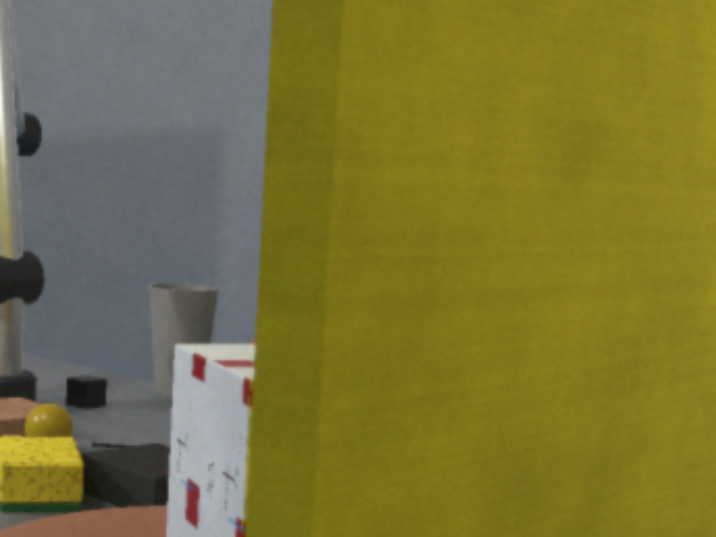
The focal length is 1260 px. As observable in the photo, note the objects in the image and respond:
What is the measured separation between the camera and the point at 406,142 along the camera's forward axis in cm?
29.5

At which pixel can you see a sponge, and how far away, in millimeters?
(40, 475), 830 millimeters

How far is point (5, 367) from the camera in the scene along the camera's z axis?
3.809ft

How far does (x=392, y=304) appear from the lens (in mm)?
296

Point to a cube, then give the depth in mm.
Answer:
(86,392), 1202 mm

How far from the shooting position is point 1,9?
1.164 metres

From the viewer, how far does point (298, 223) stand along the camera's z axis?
28.0 centimetres

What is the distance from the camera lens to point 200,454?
473 millimetres
